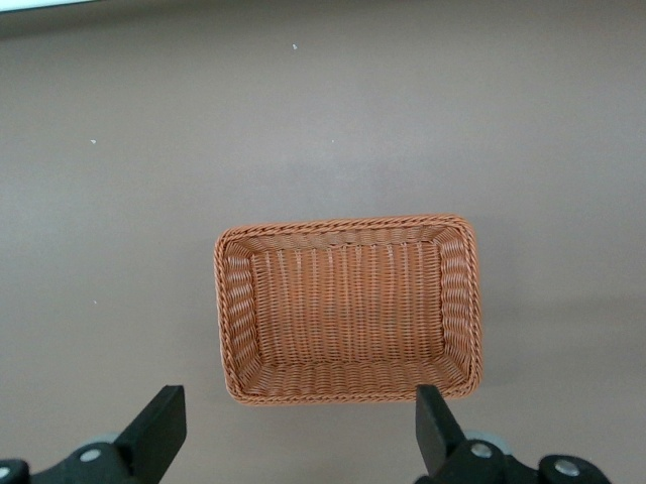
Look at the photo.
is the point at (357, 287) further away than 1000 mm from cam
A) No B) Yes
A) No
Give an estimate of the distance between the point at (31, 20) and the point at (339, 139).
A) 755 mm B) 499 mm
B) 499 mm
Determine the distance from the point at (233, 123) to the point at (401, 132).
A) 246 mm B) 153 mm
A) 246 mm
